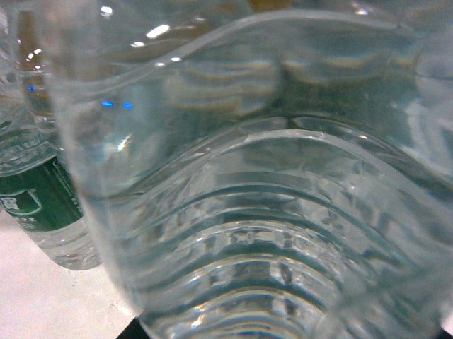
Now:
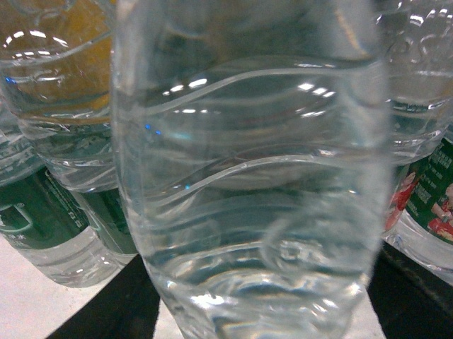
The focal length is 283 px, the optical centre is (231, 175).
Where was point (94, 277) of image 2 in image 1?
[93, 260]
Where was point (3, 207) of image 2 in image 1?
[18, 191]
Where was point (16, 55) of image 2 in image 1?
[35, 67]
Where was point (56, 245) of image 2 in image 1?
[61, 227]
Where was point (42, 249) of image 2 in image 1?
[48, 231]
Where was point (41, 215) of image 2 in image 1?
[49, 199]
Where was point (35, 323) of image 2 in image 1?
[42, 300]
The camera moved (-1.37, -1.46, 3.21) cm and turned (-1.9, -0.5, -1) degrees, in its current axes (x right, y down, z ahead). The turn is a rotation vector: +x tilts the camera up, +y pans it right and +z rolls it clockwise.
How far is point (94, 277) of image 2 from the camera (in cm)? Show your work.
Same point in image 1: (93, 260)
Lens distortion: small
With the camera's turn undone = (93, 260) rotated by (1.9, 0.5, 1) degrees = (96, 247)
Parallax in y = 247 - 277 = -30 px
Pixels from centre = 247 - 175 = 72 px
Depth = (focal length · move down - pixels from centre · move ahead) / parallax = (283 · (-1.46) - 72 · 3.21) / (-30) = (-413.18 - 231.12) / (-30) = -644.3 / (-30) = 21.5 cm
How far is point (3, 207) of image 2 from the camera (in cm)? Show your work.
Same point in image 1: (18, 191)
Lens distortion: small
With the camera's turn undone = (18, 191) rotated by (1.9, 0.5, 1) degrees = (22, 178)
Parallax in y = 178 - 207 = -29 px
Pixels from centre = 178 - 175 = 3 px
Depth = (focal length · move down - pixels from centre · move ahead) / parallax = (283 · (-1.46) - 3 · 3.21) / (-29) = (-413.18 - 9.63) / (-29) = -422.81 / (-29) = 14.6 cm
